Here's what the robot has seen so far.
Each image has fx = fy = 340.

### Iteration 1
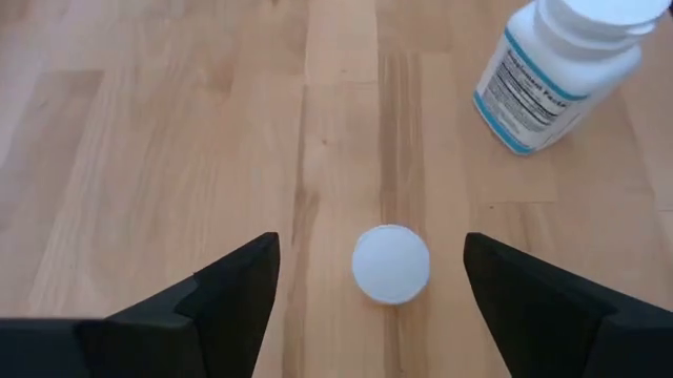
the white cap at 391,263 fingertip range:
8 mm.

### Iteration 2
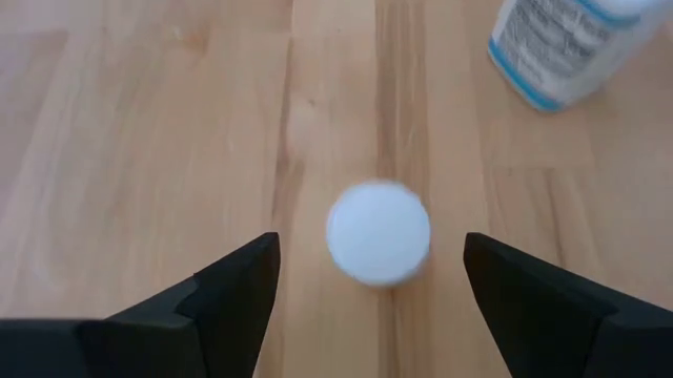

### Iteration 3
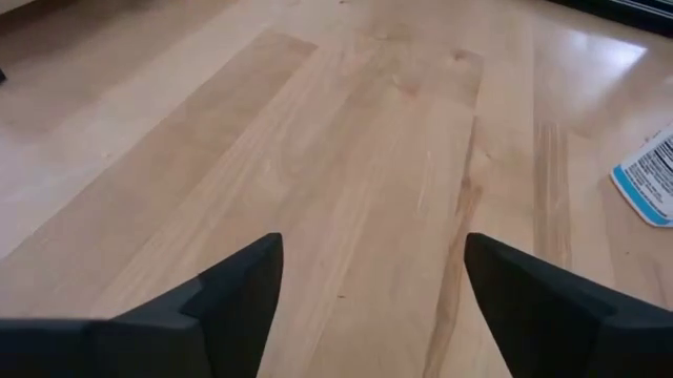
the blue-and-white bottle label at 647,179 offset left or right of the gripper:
Right 185 mm.
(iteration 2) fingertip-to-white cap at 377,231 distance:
28 mm.
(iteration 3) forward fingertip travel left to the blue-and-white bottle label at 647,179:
109 mm.
